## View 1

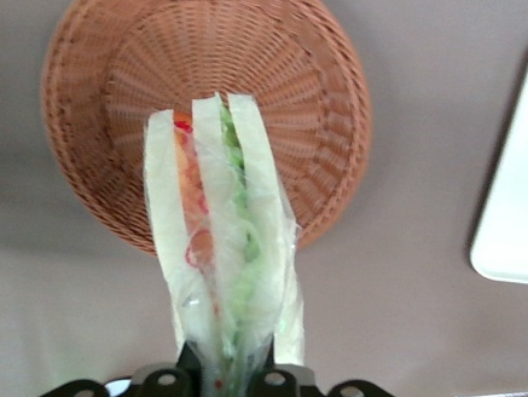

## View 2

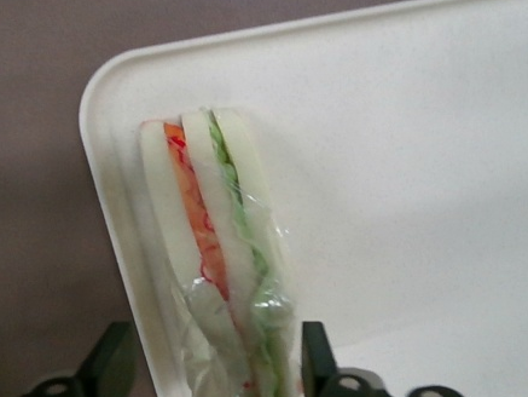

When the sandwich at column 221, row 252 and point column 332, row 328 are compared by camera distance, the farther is point column 332, row 328.
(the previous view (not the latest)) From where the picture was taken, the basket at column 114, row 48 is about 0.429 m away.
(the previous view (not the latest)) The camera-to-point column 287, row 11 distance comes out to 0.382 m.
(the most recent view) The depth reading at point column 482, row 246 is 0.265 m.
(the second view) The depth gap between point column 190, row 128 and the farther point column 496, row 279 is 0.058 m.
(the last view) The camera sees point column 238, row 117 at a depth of 0.229 m.
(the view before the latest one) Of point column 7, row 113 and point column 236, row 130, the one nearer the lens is point column 236, row 130.
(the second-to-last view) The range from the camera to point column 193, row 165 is 0.161 m.
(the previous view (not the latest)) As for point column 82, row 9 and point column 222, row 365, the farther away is point column 82, row 9.
